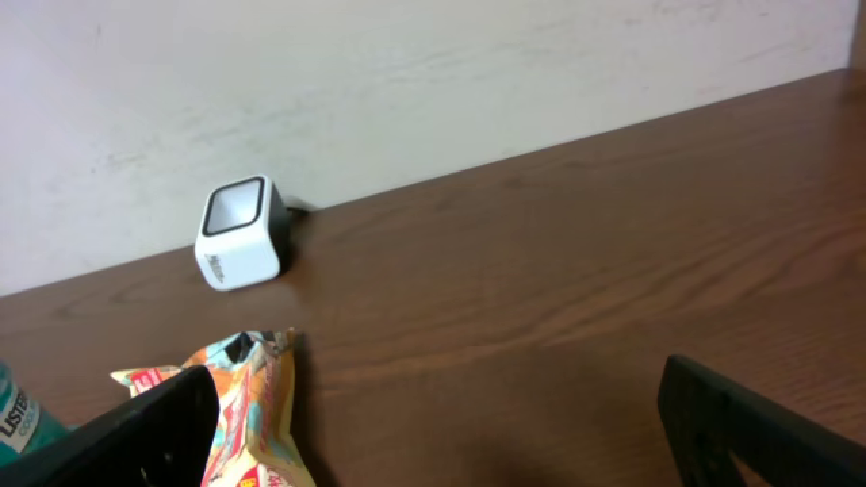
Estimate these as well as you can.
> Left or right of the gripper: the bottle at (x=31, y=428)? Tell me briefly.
Left, judging by the image.
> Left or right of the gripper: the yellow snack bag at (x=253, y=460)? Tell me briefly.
Left, judging by the image.
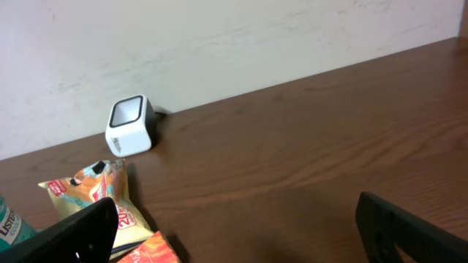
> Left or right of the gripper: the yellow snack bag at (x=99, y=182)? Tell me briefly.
Left, judging by the image.
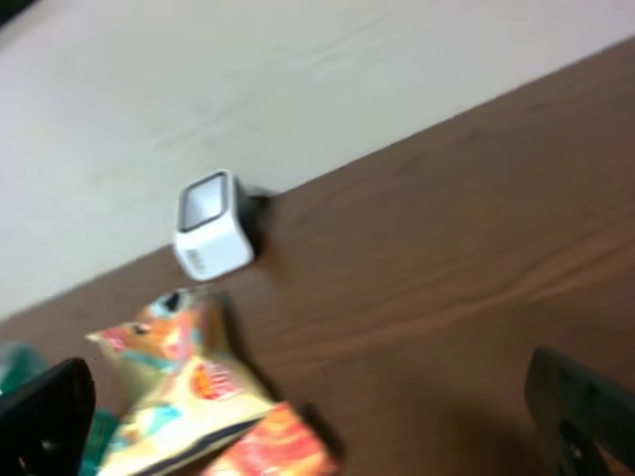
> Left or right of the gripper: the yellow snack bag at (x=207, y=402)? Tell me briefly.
Left, judging by the image.
